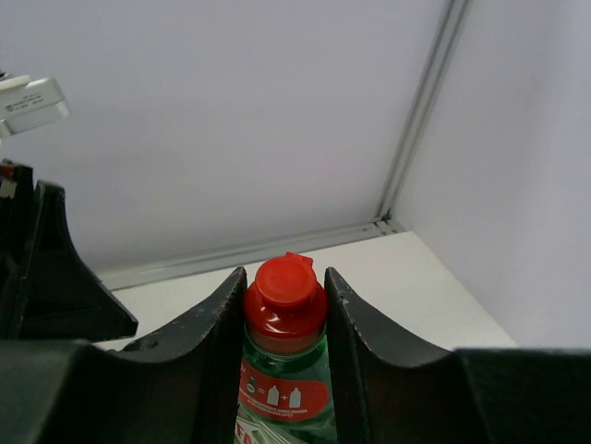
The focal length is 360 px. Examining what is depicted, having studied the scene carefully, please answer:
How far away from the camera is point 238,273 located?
0.441 feet

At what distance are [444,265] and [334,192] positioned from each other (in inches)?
10.45

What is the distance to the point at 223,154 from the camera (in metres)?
0.614

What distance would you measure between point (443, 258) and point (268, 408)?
660 mm

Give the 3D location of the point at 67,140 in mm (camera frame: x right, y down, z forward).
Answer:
(-323, -120, 508)

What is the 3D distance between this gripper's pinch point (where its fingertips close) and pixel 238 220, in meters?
0.580

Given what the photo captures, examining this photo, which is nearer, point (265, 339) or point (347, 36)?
point (265, 339)

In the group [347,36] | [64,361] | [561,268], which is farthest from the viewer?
[347,36]

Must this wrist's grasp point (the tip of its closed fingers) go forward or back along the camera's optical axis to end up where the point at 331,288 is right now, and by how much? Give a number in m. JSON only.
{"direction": "back", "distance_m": 0.027}

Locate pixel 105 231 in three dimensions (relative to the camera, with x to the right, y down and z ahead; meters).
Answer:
(-0.329, 0.011, 0.623)

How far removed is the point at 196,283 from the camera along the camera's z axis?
61.3 centimetres

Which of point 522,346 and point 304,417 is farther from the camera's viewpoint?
point 522,346

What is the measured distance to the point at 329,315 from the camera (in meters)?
0.124

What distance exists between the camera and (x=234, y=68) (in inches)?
20.92

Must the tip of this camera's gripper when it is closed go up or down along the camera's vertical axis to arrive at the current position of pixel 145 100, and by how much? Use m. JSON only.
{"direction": "up", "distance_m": 0.198}

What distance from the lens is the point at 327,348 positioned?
0.438 feet

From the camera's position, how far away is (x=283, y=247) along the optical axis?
0.742 m

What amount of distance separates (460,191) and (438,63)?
0.230 m

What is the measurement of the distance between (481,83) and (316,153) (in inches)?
11.64

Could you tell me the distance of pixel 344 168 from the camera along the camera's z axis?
0.736 metres

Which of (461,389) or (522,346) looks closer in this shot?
(461,389)

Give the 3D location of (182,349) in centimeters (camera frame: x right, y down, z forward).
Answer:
(-2.2, 2.4, 7.1)

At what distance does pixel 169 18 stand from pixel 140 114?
0.447 ft

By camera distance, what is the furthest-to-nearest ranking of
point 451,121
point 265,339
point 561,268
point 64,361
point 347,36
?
1. point 451,121
2. point 347,36
3. point 561,268
4. point 265,339
5. point 64,361

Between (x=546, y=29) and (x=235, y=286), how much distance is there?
57.2cm

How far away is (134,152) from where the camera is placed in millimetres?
555

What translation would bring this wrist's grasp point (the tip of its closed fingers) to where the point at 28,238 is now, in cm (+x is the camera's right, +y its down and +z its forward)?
(-13.9, -1.3, 4.2)
